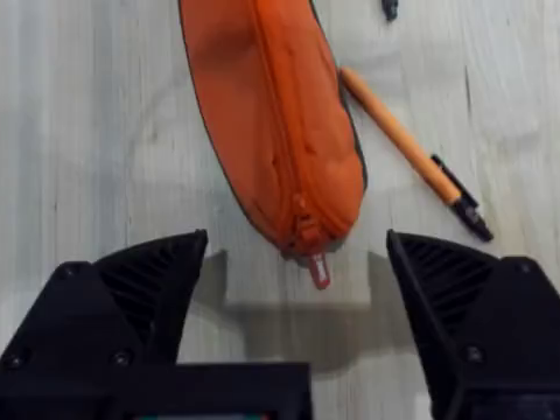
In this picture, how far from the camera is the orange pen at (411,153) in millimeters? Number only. 273
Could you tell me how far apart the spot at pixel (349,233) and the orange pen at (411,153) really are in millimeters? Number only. 66
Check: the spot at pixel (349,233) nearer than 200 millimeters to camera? No.
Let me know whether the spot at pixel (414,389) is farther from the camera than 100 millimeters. Yes.
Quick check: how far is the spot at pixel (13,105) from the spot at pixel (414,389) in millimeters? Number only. 313
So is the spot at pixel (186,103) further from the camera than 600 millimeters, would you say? No.
